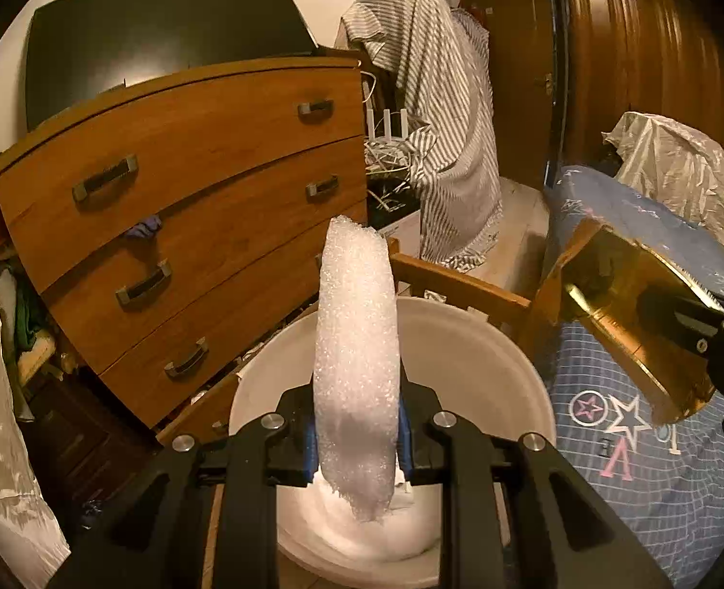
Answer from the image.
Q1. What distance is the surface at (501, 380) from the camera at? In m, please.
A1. 0.23 m.

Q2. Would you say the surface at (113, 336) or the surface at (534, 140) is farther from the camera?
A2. The surface at (534, 140).

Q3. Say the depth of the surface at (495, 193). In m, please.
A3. 1.41 m.

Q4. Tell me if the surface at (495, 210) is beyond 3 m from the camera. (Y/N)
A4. N.

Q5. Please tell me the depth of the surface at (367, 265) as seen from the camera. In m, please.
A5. 0.11 m.

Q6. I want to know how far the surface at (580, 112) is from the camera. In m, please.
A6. 1.25 m.

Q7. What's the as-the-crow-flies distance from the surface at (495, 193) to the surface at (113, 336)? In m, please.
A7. 1.66 m.

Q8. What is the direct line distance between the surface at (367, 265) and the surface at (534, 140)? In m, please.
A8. 2.53 m.

